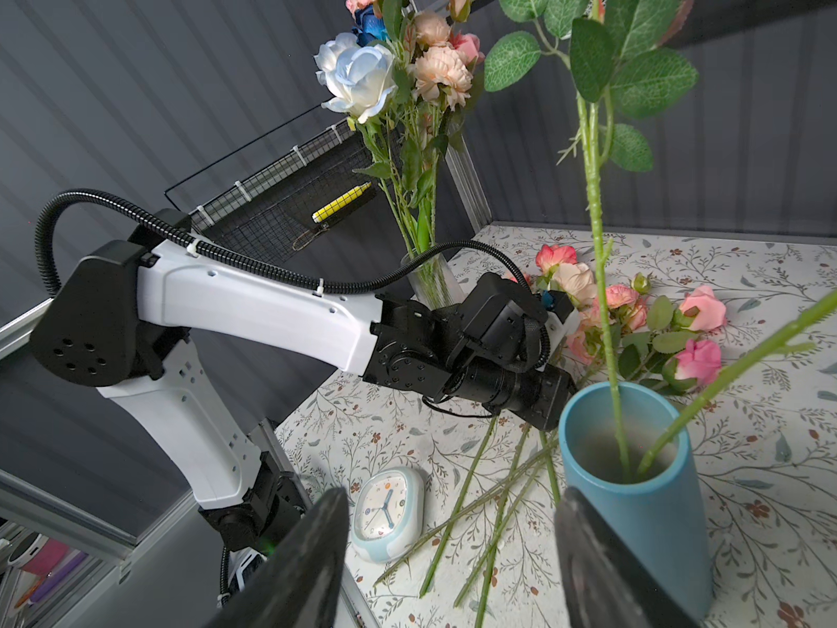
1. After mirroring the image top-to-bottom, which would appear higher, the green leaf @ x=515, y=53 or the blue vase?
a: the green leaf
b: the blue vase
b
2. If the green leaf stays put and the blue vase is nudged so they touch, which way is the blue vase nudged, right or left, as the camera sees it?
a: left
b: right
a
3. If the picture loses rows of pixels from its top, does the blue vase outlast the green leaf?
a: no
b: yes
b
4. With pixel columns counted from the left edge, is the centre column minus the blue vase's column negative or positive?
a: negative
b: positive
a
